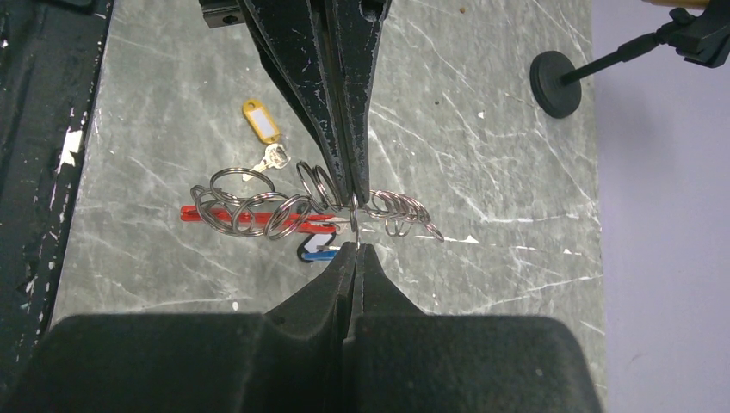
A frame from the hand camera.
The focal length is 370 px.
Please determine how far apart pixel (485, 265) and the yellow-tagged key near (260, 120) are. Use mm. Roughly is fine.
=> I'd say 331 millimetres.
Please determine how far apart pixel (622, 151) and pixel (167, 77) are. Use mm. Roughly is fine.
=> I'd say 668 millimetres.
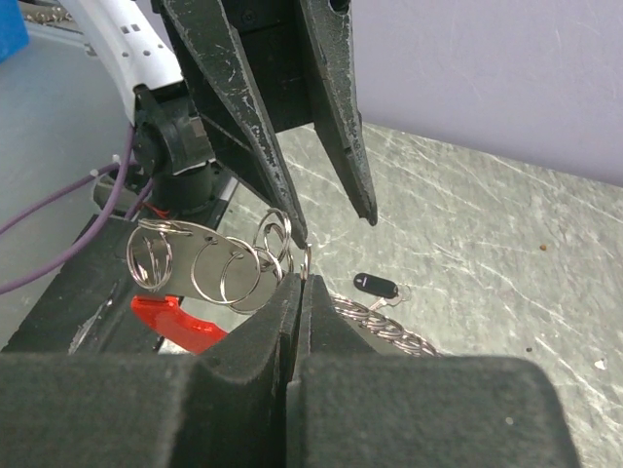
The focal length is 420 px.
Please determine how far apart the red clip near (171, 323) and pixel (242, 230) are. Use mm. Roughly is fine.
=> I'd say 309 millimetres.
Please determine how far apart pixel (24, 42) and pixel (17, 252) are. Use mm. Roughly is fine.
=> I'd say 405 millimetres.
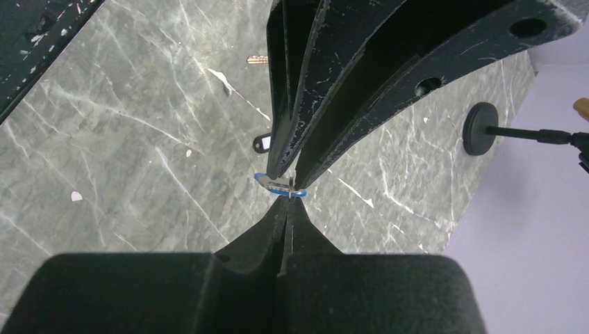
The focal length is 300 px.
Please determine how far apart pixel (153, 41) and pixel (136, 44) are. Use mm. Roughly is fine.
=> I'd say 15 millimetres.
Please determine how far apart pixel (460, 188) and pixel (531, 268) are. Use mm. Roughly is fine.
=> I'd say 185 millimetres.
